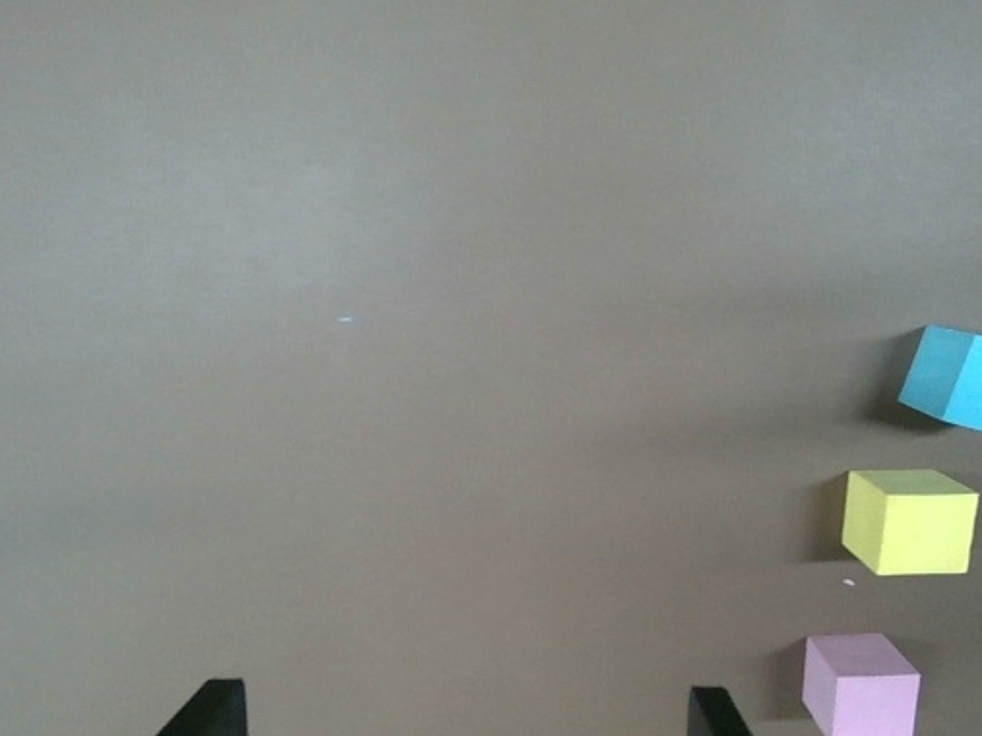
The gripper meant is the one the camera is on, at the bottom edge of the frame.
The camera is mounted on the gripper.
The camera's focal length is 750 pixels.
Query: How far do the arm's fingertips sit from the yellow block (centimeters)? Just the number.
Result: 44.1
